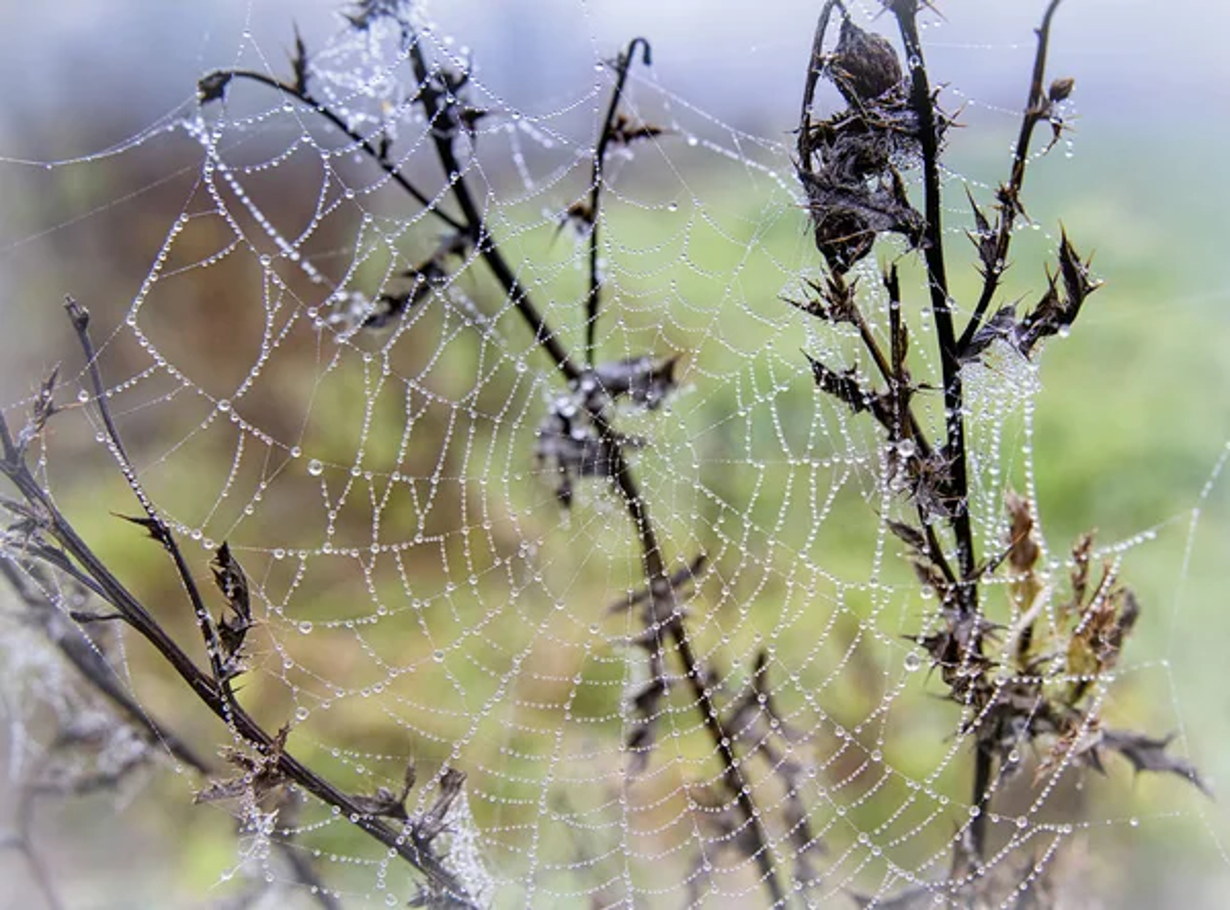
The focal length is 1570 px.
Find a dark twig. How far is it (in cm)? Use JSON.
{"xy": [142, 499], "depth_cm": 35.7}
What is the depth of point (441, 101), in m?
0.451
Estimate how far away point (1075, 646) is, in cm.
40.6
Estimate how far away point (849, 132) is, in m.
0.354
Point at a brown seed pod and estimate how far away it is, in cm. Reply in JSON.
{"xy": [864, 64], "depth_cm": 35.1}
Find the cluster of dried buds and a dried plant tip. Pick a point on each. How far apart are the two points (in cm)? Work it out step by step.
Cluster of dried buds: at (859, 150), depth ≈ 35.4 cm
Dried plant tip: at (236, 609), depth ≈ 34.9 cm
Difference in the image plane ≈ 17.4 cm
Depth difference = 35.4 - 34.9 = 0.5 cm
Distance = √(difference in the image plane² + depth difference²) = √(17.4² + 0.5²) = 17.4 cm
